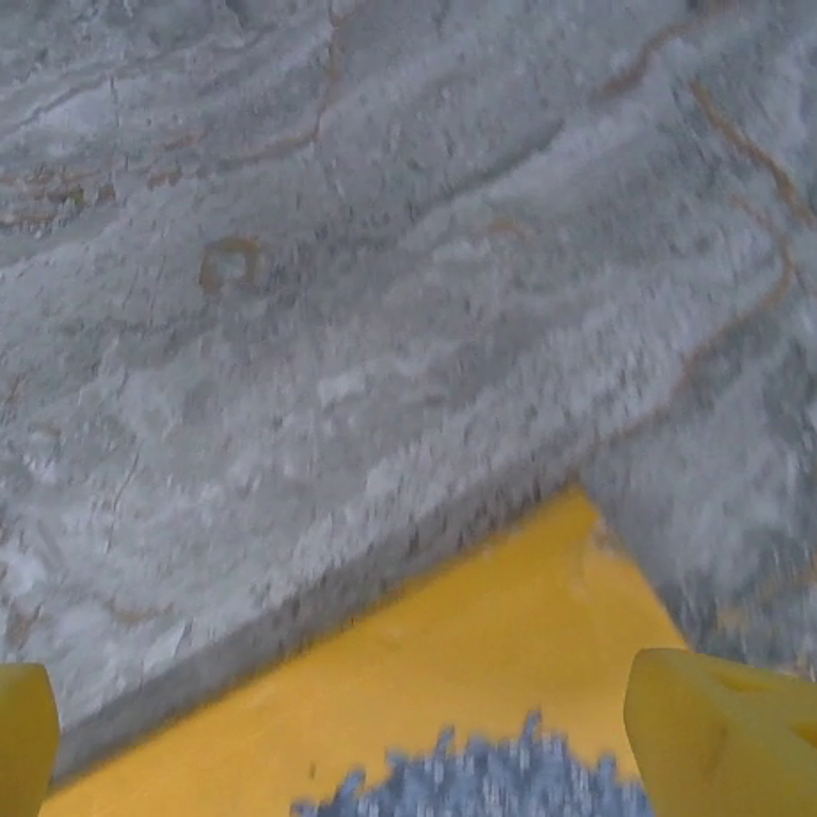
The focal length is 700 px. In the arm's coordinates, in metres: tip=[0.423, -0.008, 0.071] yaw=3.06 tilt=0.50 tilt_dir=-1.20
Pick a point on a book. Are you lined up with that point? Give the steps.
Book: pixel (469, 675)
Spot straight below the gripper: (391, 605)
Offset right in the image ≈ 0.015 m
Offset up in the image ≈ -0.013 m
Image right, in the arm's axes = (cos(yaw), sin(yaw)) = (cos(3.06), sin(3.06)) = (-0.997, 0.082)
Image up, in the arm's axes = (-sin(yaw), cos(yaw)) = (-0.082, -0.997)
Move = offset right × image right + offset up × image up = 0.015 × (-0.997, 0.082) + (-0.013) × (-0.082, -0.997) = (-0.014, 0.014) m
Goal = tip + move = (0.423, -0.008) + (-0.014, 0.014) = (0.409, 0.006) m
Length of the move = √((-0.014)² + 0.014²) = 0.01980 m
Lined up (within 0.02 m)? 0.01980 < 0.02, so yes
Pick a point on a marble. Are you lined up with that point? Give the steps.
Marble: pixel (205, 265)
Spot straight below the gripper: (391, 605)
Offset right in the image ≈ -0.040 m
Offset up in the image ≈ 0.071 m
Image right, in the arm's axes = (cos(yaw), sin(yaw)) = (cos(3.06), sin(3.06)) = (-0.997, 0.082)
Image up, in the arm's axes = (-sin(yaw), cos(yaw)) = (-0.082, -0.997)
Move = offset right × image right + offset up × image up = -0.040 × (-0.997, 0.082) + 0.071 × (-0.082, -0.997) = (0.034, -0.074) m
Goal = tip + move = (0.423, -0.008) + (0.034, -0.074) = (0.457, -0.082) m
Length of the move = √(0.034² + (-0.074)²) = 0.081 m
Lined up (within 0.02 m)? 0.081 ≥ 0.02, so no
